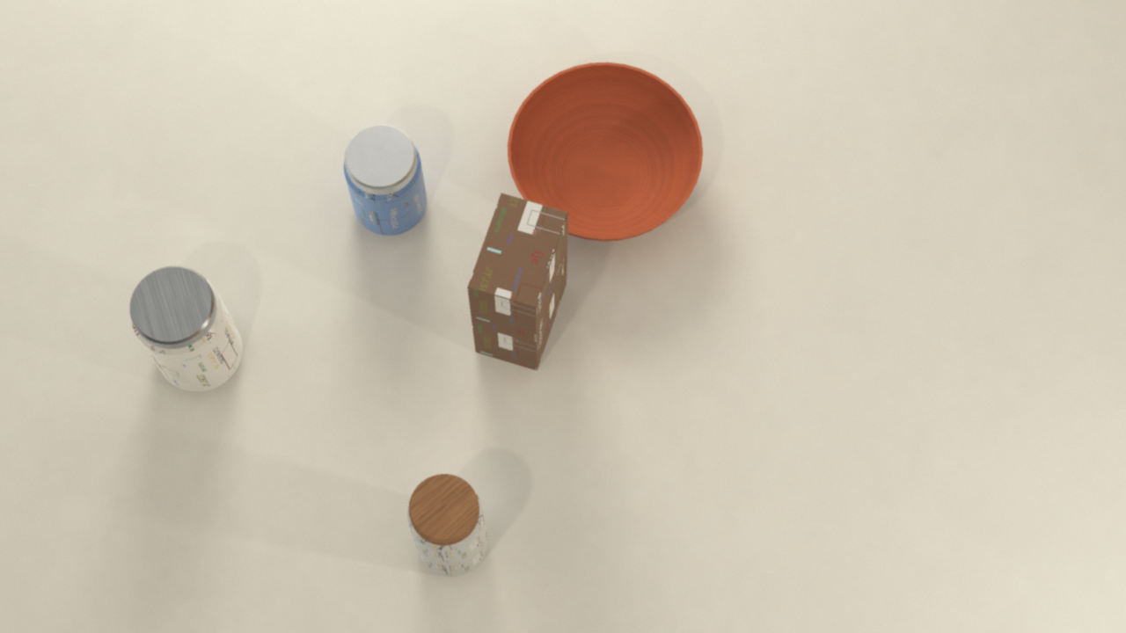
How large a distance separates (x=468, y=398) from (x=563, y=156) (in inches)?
9.82

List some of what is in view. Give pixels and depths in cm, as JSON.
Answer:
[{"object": "box", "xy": [519, 280], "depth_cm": 136.2}]

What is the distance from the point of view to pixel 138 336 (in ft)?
4.602

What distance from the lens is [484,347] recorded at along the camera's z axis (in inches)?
58.76

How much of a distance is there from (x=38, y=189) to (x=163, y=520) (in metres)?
0.342

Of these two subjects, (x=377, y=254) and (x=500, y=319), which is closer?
(x=500, y=319)

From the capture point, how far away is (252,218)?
1.557m

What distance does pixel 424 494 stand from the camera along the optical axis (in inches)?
52.53

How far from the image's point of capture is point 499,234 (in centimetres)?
137.6

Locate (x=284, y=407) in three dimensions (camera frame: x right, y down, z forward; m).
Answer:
(-0.246, 0.080, 1.495)

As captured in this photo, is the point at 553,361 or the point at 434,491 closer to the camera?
the point at 434,491

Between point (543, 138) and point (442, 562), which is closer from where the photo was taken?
point (442, 562)

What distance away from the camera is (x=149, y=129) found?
1587mm

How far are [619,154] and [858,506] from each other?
1.284 ft

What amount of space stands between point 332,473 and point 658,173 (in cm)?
40.6

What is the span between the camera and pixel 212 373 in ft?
4.796

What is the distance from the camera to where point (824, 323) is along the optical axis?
5.005 ft

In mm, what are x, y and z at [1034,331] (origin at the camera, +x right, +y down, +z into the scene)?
(424, 13, 1525)
